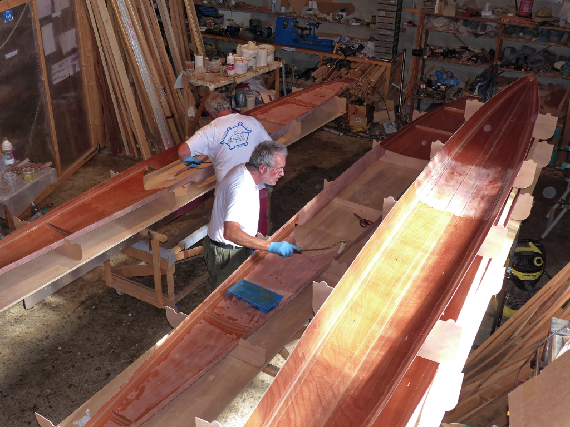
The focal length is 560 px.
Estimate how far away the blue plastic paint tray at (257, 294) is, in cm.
387.7
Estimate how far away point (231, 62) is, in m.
7.426
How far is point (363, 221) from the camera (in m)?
4.863
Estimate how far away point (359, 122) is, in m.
9.570
